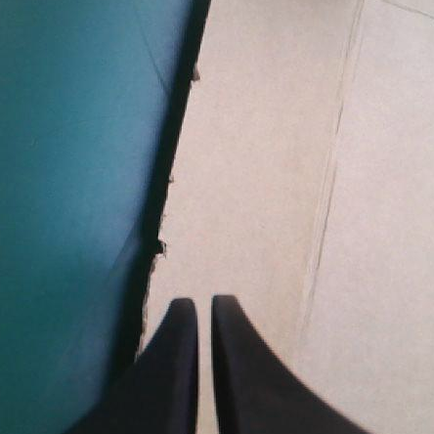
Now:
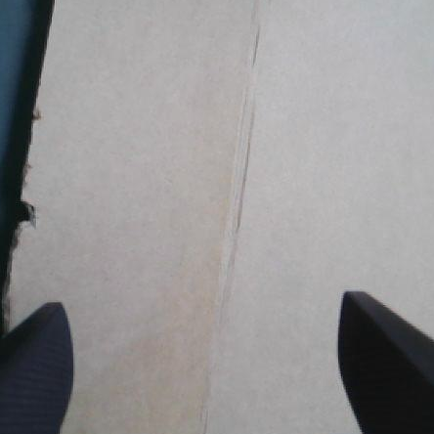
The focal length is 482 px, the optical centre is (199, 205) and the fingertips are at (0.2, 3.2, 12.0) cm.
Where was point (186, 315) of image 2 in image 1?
[272, 334]
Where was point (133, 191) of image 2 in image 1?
[234, 234]
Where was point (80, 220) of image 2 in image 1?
[196, 254]
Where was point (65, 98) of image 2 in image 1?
[190, 167]
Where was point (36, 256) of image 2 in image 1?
[166, 279]
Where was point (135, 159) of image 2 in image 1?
[237, 210]
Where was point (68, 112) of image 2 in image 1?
[192, 177]
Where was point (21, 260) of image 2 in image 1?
[156, 281]
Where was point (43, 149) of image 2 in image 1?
[174, 203]
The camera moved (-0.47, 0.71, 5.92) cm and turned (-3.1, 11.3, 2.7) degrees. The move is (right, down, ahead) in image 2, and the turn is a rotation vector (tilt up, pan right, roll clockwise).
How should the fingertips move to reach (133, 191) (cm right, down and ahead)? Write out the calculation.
In image 1: (234, 234)
Lens distortion: small
Corrected for the turn = (234, 234) rotated by (3.1, -11.3, -2.7) degrees = (139, 208)
Parallax in y = 208 - 191 = 17 px
Pixels from centre = 208 - 205 = 3 px
Depth = (focal length × move down - pixels from centre × move ahead) / parallax = (482 × 0.71 - 3 × 5.92) / 17 = (342.22 - 17.76) / 17 = 324.46 / 17 = 19.1 cm
Right of the camera = (x - centre x) × depth / focal length = (133 - 199) × 19.1 / 482 = -2.6 cm
Down from the camera = (y - centre y) × depth / focal length = (191 - 205) × 19.1 / 482 = -0.6 cm
From the fingertips = (right, down, depth) - fingertips = (-2.6, -0.6, 19.1) - (0.2, 3.2, 12.0) = (-2.8, -3.8, 7.1) cm
Would the fingertips close on that exact spot? no
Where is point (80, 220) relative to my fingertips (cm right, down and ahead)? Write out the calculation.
In image 1: (196, 254)
Lens distortion: small
Corrected for the turn = (196, 254) rotated by (3.1, -11.3, -2.7) degrees = (102, 231)
Parallax in x = 102 - 80 = 22 px
Pixels from centre = 102 - 199 = -97 px
Depth = (focal length × move right - pixels from centre × move ahead) / parallax = (482 × (-0.47) - (-97) × 5.92) / 22 = (-226.54 - (-574.24)) / 22 = 347.7 / 22 = 15.8 cm
Right of the camera = (x - centre x) × depth / focal length = (80 - 199) × 15.8 / 482 = -3.9 cm
Down from the camera = (y - centre y) × depth / focal length = (220 - 205) × 15.8 / 482 = 0.5 cm
From the fingertips = (right, down, depth) - fingertips = (-3.9, 0.5, 15.8) - (0.2, 3.2, 12.0) = (-4.1, -2.7, 3.8) cm
Would the fingertips close on that exact spot? no
